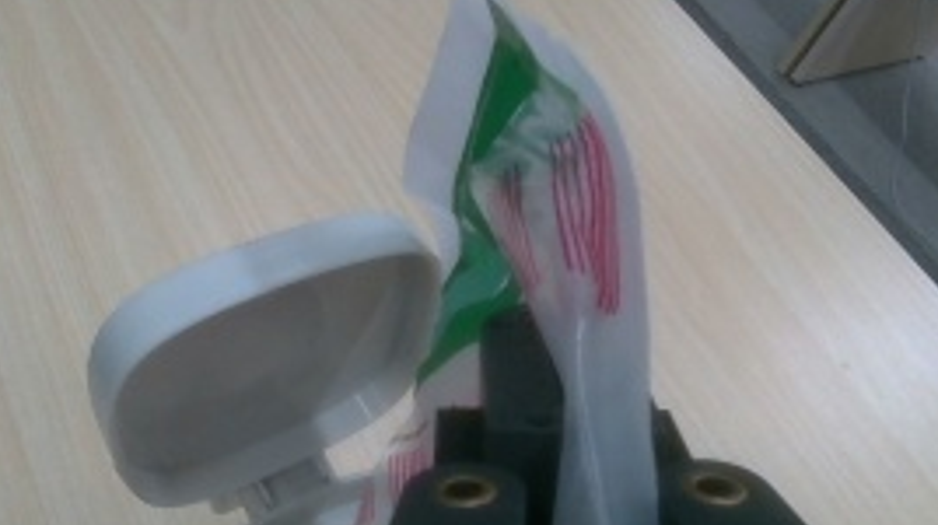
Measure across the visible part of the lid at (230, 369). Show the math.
True size: about 7.1 cm
Edge pixels: (103, 431), (435, 272)
Size in the image = sqrt((435 - 103)^2 + (431 - 272)^2) = 368 px
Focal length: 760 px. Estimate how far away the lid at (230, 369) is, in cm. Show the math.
Depth = focal length * true size / size in the image = 760 * 7.1 / 368 = 14.7 cm
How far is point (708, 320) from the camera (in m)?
0.402
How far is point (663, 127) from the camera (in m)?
0.479
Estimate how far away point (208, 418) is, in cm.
15.8
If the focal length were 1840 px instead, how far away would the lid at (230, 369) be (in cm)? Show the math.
Depth = focal length * true size / size in the image = 1840 * 7.1 / 368 = 35.5 cm
